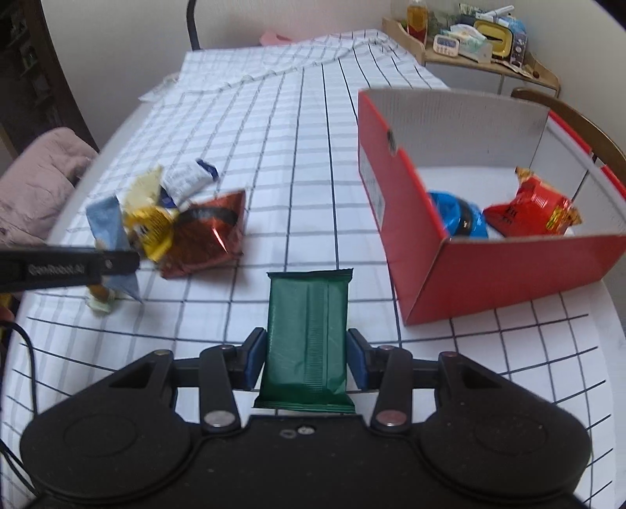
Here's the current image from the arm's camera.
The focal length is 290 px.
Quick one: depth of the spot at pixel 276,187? 33.7 cm.
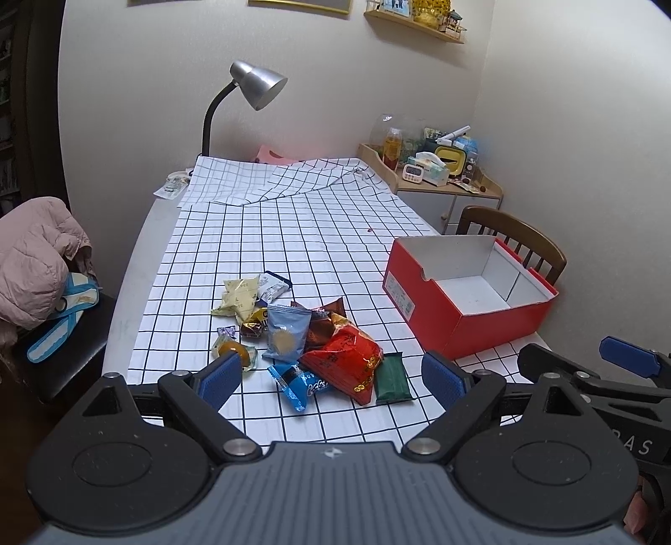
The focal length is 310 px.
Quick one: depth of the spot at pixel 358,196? 99.9 cm.
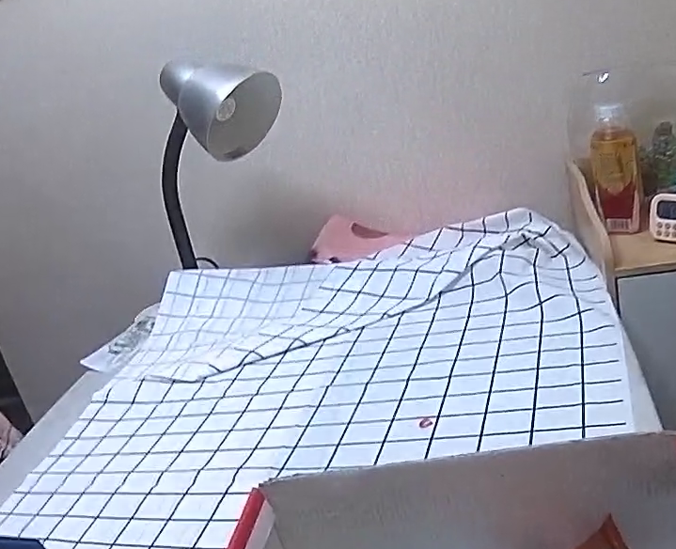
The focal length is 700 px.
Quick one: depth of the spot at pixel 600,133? 92.2 cm.
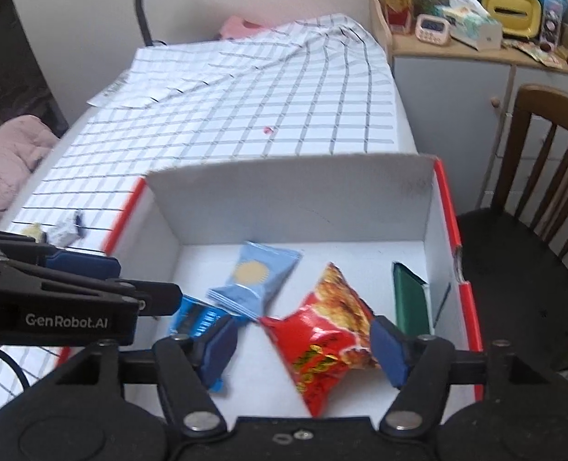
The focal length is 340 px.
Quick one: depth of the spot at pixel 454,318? 19.8 cm.
